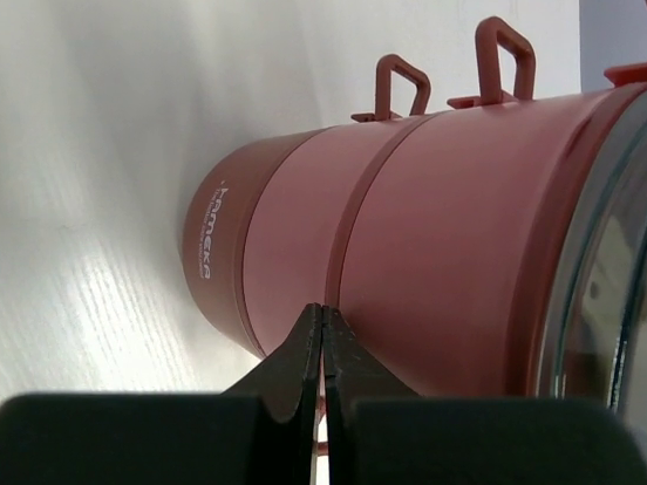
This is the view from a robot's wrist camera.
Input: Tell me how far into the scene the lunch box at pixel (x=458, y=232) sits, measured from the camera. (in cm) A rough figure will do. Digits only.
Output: 12
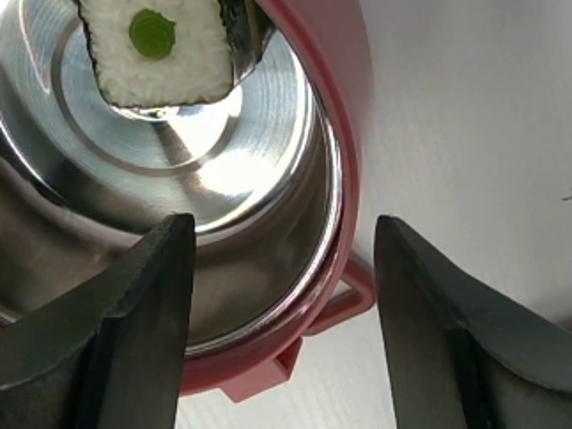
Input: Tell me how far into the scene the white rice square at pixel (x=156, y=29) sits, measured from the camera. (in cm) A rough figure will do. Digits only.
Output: 18
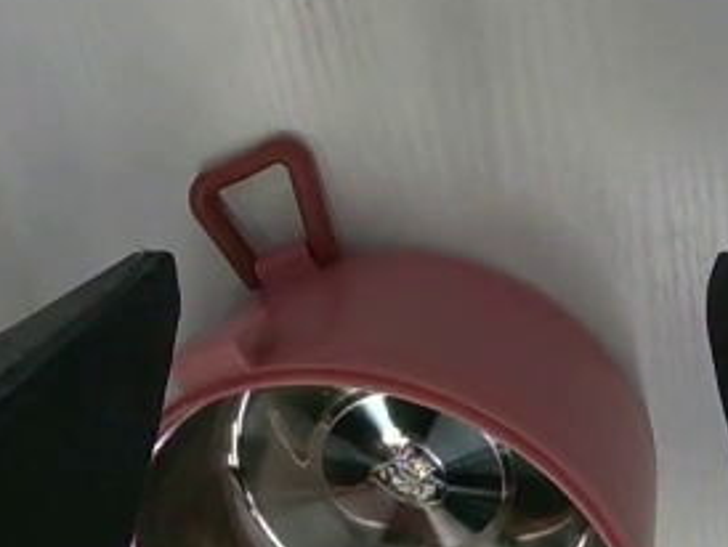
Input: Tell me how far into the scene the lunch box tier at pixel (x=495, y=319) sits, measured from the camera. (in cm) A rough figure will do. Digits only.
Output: 27
